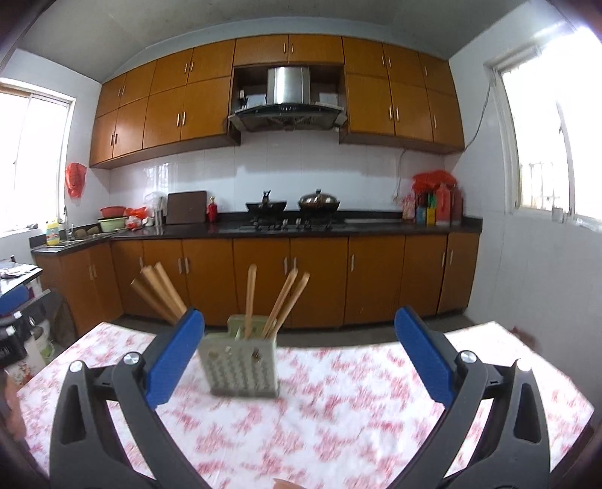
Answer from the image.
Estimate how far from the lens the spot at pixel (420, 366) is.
0.08 meters.

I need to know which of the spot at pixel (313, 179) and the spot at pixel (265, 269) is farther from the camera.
The spot at pixel (313, 179).

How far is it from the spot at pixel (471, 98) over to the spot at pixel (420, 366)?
2.23 meters.

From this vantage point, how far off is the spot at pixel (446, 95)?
1.42 meters.

